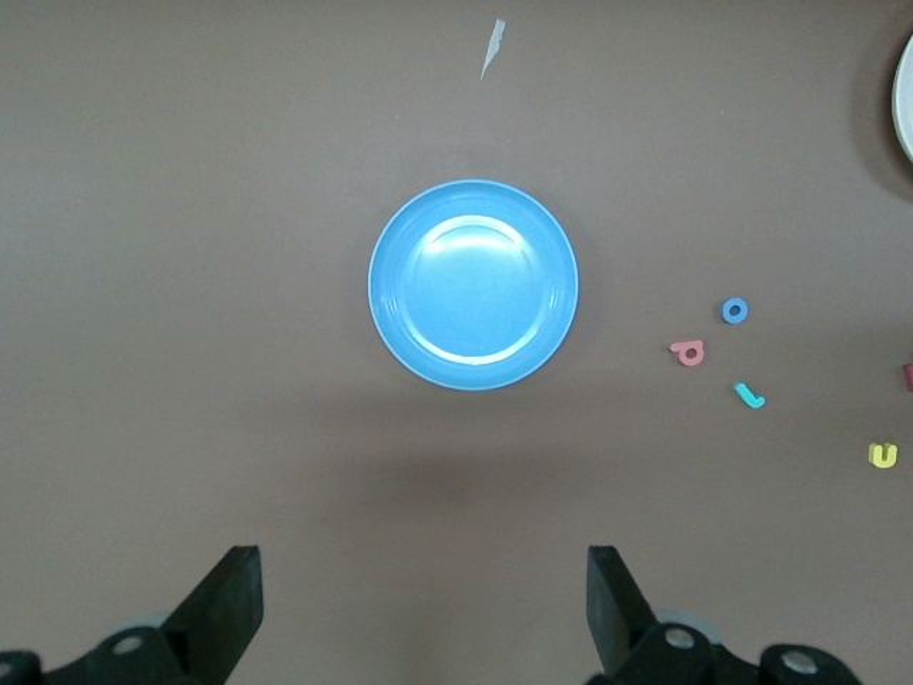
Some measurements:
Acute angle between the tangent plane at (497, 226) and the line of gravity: 79°
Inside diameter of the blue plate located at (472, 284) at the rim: 7.3 in
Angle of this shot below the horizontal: 83°
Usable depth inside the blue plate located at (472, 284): 0.7 in
